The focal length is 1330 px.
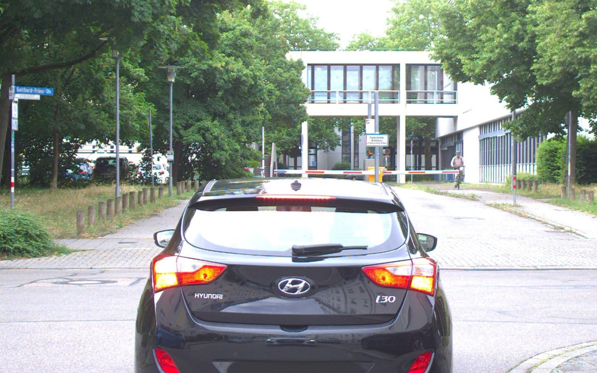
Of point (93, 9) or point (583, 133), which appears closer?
point (93, 9)

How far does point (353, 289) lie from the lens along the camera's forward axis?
6.92 m

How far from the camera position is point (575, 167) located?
48756 mm

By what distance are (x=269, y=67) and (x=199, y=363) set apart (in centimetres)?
5077

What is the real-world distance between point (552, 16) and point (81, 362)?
32.6 meters

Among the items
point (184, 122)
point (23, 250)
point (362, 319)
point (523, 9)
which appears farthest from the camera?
point (184, 122)

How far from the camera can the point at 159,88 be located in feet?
176

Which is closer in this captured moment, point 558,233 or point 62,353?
point 62,353

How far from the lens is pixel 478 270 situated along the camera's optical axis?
21090mm

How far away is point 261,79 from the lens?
54487 millimetres

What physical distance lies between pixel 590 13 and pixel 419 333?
1612 inches

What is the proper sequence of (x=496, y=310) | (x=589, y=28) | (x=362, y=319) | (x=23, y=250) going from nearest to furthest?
(x=362, y=319)
(x=496, y=310)
(x=23, y=250)
(x=589, y=28)

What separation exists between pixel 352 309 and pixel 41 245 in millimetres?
16434

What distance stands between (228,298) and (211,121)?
47.0 m

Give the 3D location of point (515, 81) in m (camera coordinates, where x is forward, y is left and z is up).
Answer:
(45.89, -7.49, 3.58)

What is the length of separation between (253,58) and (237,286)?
48890mm

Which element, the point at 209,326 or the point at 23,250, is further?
the point at 23,250

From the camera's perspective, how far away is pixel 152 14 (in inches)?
1083

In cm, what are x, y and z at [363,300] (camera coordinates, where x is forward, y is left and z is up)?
(688, -33, -59)

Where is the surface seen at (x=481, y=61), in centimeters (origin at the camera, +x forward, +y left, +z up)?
(4552, -625, 425)

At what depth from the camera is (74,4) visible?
3095 centimetres

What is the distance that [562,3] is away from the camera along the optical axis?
134 feet

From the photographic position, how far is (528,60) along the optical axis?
45.3m
